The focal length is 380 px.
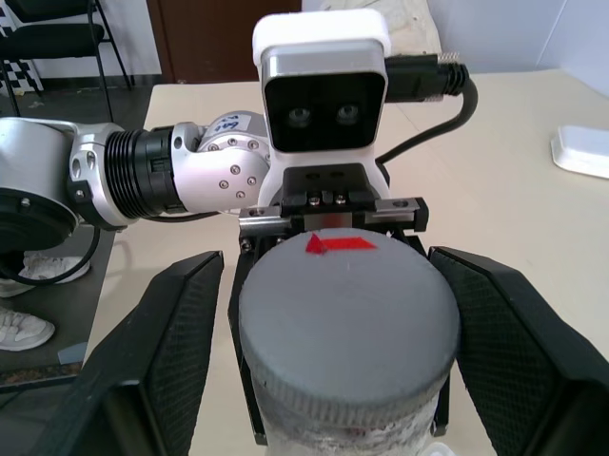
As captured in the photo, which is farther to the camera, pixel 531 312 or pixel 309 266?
pixel 309 266

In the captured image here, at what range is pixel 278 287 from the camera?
83mm

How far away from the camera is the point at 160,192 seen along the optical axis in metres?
0.223

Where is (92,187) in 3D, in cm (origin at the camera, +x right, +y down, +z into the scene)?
(-11.9, -2.2, 21.6)

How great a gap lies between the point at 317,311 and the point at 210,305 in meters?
0.027

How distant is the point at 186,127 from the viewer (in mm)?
225

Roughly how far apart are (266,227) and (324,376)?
0.258 feet

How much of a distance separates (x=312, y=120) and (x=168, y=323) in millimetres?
91

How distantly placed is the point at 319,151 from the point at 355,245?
0.066m

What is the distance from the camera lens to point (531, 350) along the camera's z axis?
6.1 centimetres

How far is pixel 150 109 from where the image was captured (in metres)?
0.570

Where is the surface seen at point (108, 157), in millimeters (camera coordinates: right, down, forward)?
(-111, -40, 219)

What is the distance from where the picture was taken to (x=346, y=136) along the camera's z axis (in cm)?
14.3

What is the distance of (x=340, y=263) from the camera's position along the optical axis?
8.8 cm

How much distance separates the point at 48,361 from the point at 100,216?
3.220 ft

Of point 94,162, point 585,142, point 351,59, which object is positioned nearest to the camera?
point 351,59

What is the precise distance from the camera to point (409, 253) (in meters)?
0.091

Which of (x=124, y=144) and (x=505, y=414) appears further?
(x=124, y=144)

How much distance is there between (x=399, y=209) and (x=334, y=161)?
0.112 feet

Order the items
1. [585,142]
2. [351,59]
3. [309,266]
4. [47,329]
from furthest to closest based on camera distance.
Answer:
[47,329] → [585,142] → [351,59] → [309,266]

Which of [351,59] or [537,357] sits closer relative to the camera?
[537,357]

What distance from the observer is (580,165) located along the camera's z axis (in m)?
0.475

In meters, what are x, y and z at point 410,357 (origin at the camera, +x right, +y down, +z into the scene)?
(0.021, 0.025, 0.071)
